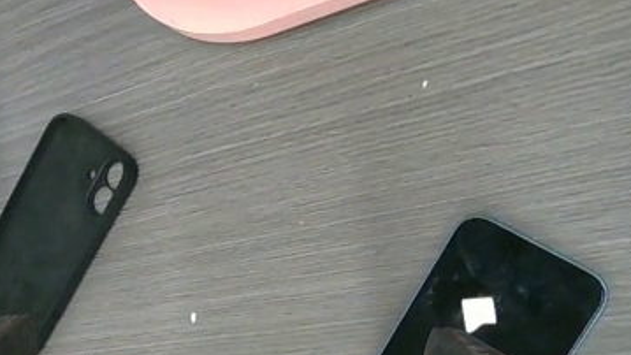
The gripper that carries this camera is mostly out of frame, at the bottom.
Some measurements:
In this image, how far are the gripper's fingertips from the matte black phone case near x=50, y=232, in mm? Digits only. 312
